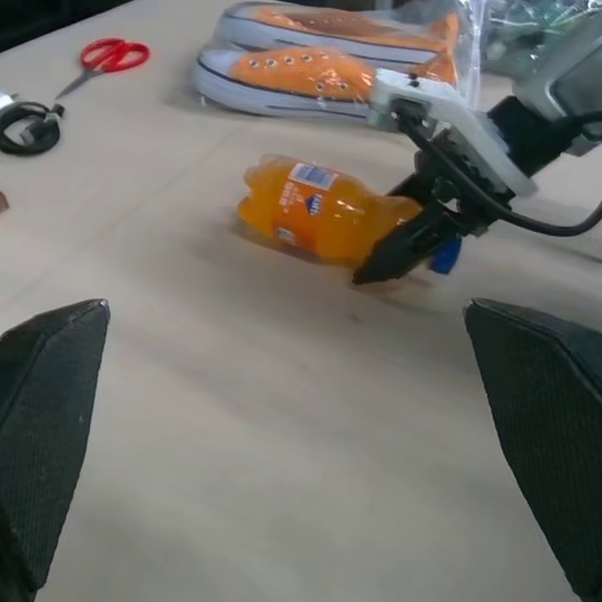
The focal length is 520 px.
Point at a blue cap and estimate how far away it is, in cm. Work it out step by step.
Pixel: (447, 253)
Edge pixels: (437, 272), (455, 237)
Size in pixels = sqrt((455 - 437)**2 + (272 - 237)**2) = 39 px
Real size ~ 2.4 cm
Depth = focal length * real size / size in pixels = 520 * 2.4 / 39 = 32.0 cm
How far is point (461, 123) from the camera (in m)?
0.28
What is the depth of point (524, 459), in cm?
8.1
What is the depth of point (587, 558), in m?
0.07
